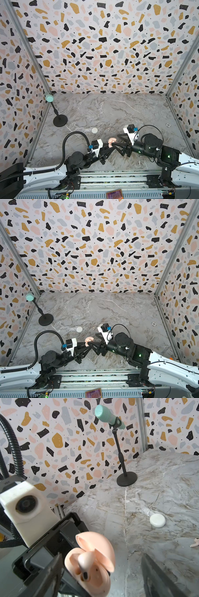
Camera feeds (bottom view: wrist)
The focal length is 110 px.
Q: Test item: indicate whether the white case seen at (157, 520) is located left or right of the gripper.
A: right
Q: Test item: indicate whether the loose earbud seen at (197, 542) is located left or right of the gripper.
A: right
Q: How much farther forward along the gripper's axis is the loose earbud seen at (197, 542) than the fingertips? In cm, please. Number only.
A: 15.6
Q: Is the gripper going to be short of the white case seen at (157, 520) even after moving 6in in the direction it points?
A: yes
